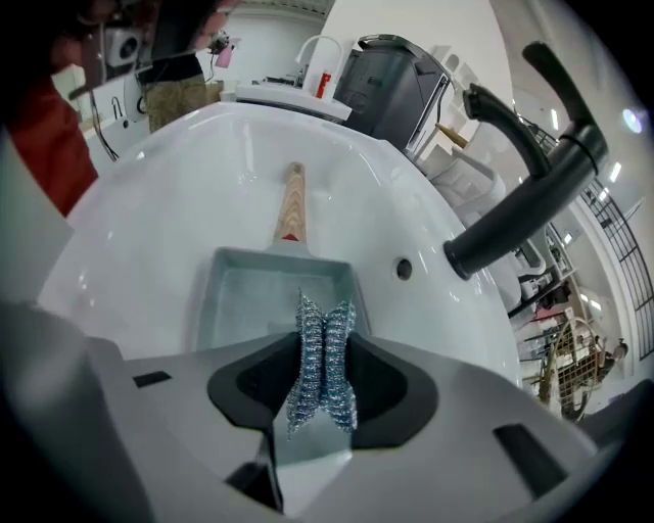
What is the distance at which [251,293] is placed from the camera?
0.538 feet

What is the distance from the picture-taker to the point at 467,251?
108mm

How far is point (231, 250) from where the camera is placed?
0.492ft

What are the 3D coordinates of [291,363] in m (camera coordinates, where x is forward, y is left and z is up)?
(0.086, 0.023, -0.065)

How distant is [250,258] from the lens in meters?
0.16

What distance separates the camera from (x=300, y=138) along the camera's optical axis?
8.57 inches

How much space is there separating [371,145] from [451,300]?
0.30 m

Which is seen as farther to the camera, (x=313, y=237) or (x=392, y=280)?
(x=313, y=237)

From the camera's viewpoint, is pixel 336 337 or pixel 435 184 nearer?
pixel 336 337

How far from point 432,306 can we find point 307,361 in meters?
0.10

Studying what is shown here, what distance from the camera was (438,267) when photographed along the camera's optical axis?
120 mm

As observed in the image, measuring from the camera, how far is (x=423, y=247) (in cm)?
13.0

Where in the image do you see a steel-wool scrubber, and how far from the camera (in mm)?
(322,364), 89 mm

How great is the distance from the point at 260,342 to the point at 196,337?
0.328 ft

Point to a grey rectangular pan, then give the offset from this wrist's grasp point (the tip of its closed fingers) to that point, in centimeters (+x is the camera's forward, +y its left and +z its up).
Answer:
(250, 296), offset (5.6, 8.0, 1.2)

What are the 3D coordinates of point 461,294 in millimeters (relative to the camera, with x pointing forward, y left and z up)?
(110, -119, -30)

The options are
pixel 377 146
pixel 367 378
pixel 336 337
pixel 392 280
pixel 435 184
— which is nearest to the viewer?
pixel 367 378

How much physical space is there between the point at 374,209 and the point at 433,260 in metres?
0.10

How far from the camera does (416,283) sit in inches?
4.88

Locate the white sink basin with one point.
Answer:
[154, 203]
